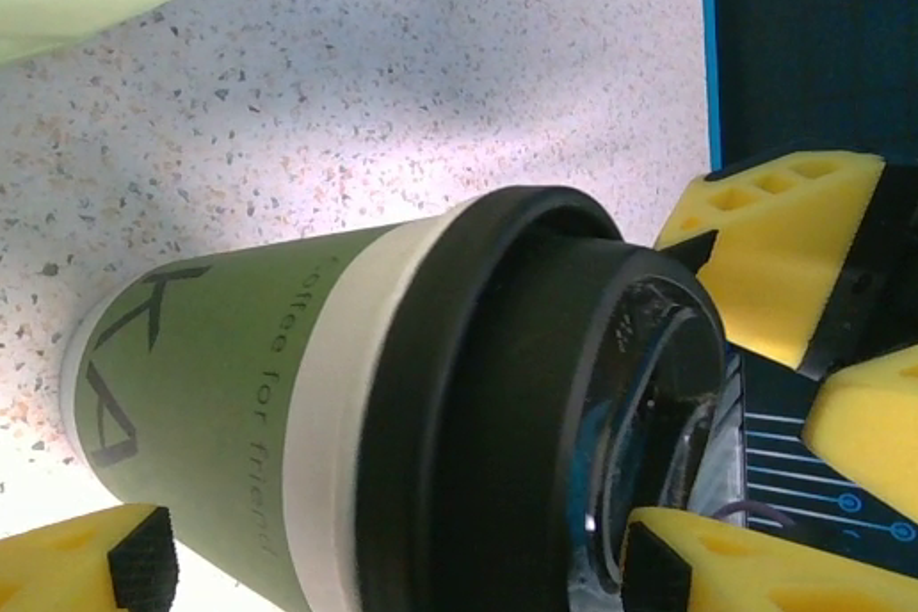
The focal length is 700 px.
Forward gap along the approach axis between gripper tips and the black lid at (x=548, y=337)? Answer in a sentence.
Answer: Ignoring sideways offset, the black lid at (x=548, y=337) is ahead of the fingertips along the tool axis by 0.7 cm.
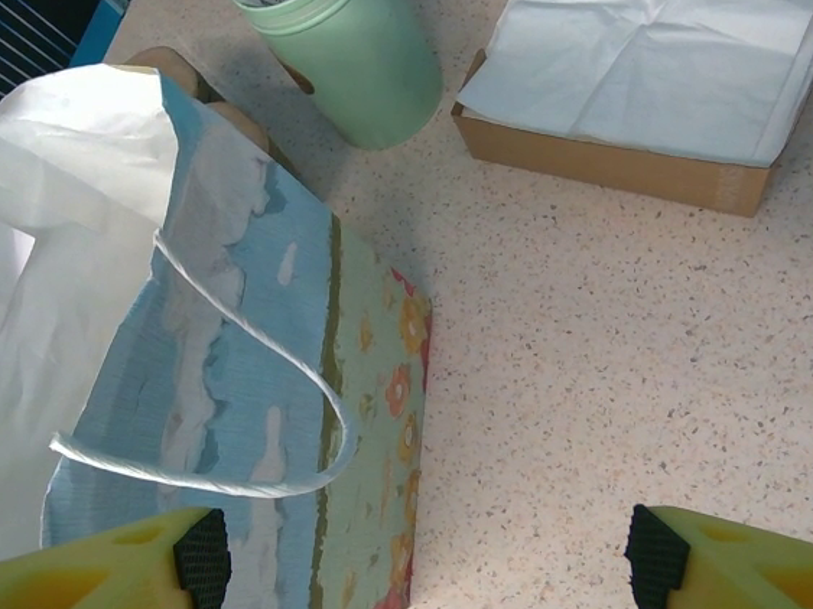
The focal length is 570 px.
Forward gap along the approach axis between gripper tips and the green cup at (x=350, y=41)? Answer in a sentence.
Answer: Ignoring sideways offset, the green cup at (x=350, y=41) is ahead of the fingertips along the tool axis by 36.1 cm.
